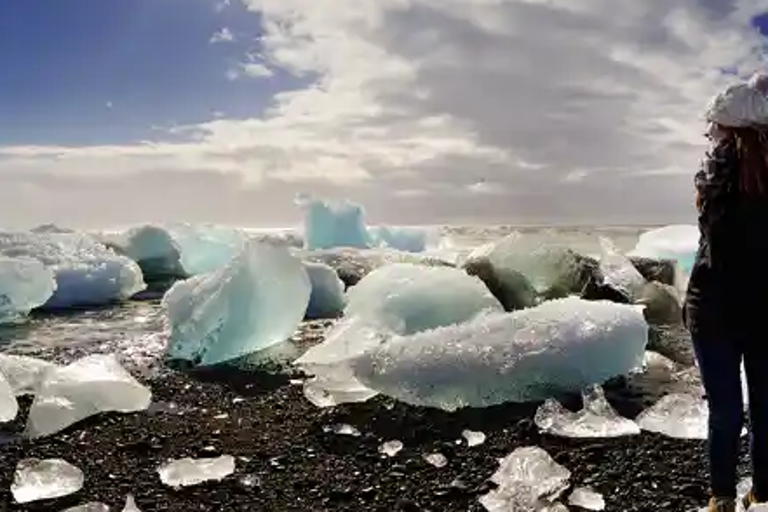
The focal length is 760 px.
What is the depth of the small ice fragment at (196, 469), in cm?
385.5
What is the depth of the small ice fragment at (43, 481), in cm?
368.2
